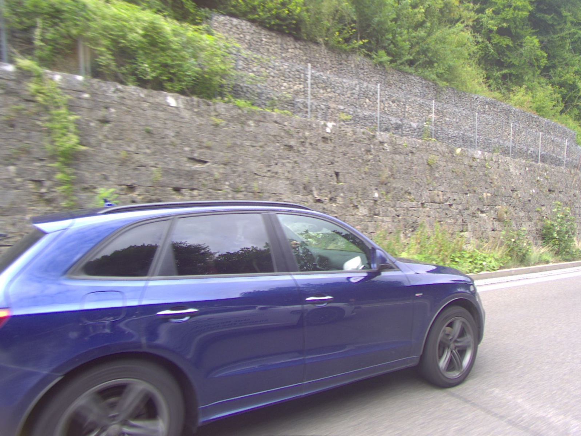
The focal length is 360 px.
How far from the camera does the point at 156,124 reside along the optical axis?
23.0 feet

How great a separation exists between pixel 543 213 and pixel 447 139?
17.5 feet

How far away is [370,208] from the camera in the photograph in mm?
9234

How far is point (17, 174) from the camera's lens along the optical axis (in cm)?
584

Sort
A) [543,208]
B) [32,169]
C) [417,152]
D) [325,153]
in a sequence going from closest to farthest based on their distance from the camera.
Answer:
[32,169] → [325,153] → [417,152] → [543,208]

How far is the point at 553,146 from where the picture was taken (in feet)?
59.3

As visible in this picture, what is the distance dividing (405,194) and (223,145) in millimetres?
5328

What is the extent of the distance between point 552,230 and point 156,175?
1416cm

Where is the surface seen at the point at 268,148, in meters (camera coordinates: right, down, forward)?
(-0.48, -1.51, 8.16)

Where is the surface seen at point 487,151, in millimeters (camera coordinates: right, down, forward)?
(7955, -2582, 14156)

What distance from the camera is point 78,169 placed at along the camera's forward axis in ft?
20.4

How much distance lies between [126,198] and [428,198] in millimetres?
8097

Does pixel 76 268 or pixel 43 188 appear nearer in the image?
pixel 76 268

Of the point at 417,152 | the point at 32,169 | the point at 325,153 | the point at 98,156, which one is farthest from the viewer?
the point at 417,152

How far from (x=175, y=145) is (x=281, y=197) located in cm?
240

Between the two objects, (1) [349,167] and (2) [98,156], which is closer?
(2) [98,156]

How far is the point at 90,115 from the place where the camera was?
6525mm

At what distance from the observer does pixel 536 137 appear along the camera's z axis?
51.8ft

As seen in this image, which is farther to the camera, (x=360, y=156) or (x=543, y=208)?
(x=543, y=208)

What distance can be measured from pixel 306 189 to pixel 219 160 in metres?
2.10

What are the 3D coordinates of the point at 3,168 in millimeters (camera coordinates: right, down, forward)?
(-4472, -749, 5771)

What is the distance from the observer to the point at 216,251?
242cm

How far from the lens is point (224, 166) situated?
7.53 metres
